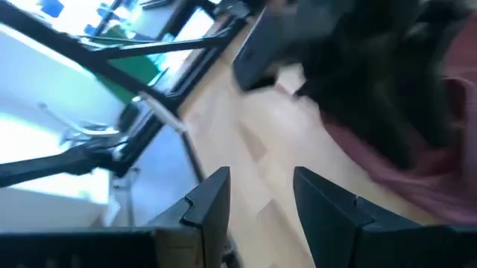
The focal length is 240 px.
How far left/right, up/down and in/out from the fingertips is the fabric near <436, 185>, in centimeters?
Right 17.6 centimeters, down 7.1 centimeters, forward 10.3 centimeters.
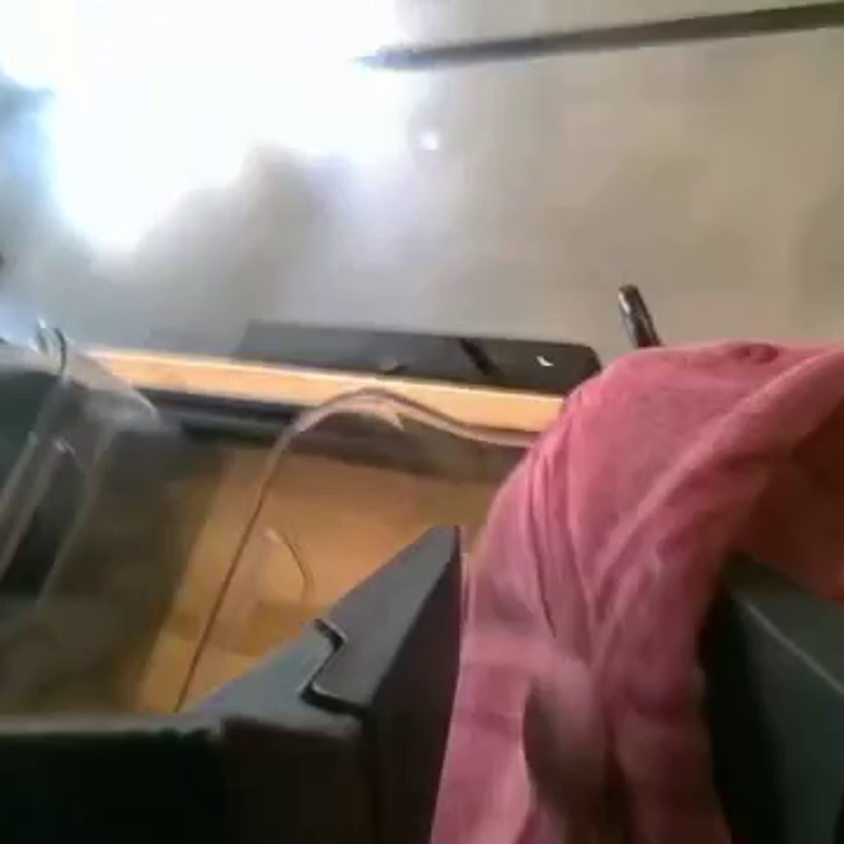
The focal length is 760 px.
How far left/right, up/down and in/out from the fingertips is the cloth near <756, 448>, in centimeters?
Right 2.0 centimeters, up 2.1 centimeters, back 1.0 centimeters.
